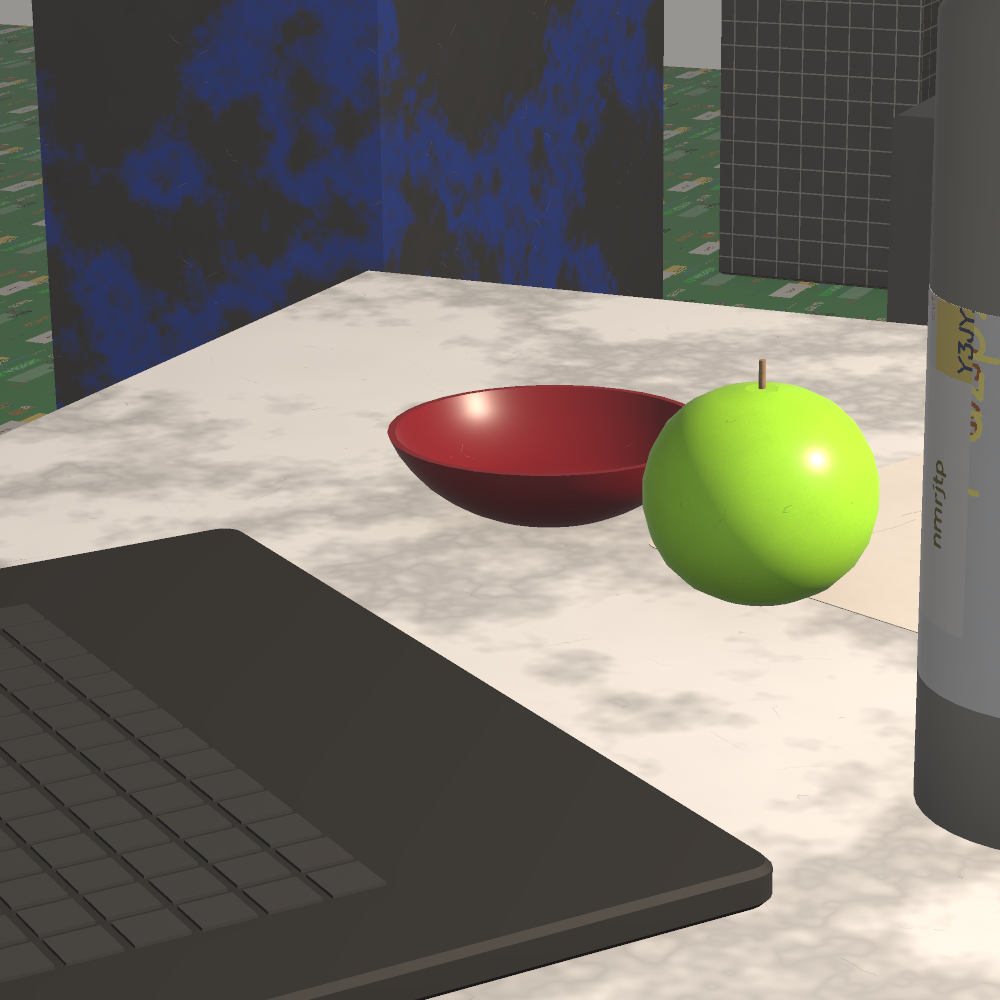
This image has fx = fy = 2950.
distance from camera to the bowl at (535, 446)?
a) 119.0 cm
b) 60.8 cm
c) 31.0 cm
d) 15.8 cm
Answer: a)
Would you say the spot at pixel (171, 434) is behind the spot at pixel (906, 629), depth-wise, from the camera's view?
a) Yes
b) No
Answer: a)
Next, the distance between the bowl at (535, 446) and the spot at pixel (426, 465).
a) 9.5 cm
b) 20.8 cm
Answer: a)
Quick one: depth of the spot at pixel (289, 955)?
a) 110.9 cm
b) 75.4 cm
c) 163.1 cm
Answer: b)
From this vantage point, how far off is the spot at pixel (167, 701)?
a) 144.3 cm
b) 92.4 cm
Answer: b)
The spot at pixel (289, 955) and the spot at pixel (379, 468): distance?
a) 46.5 cm
b) 83.0 cm
Answer: a)
What depth does the camera see the spot at pixel (426, 465) at?
a) 110.5 cm
b) 13.3 cm
c) 26.9 cm
d) 54.6 cm
Answer: a)
How much distance separates the camera from the spot at pixel (379, 468)?
a) 78.4 cm
b) 282.1 cm
c) 184.1 cm
d) 120.1 cm
Answer: d)
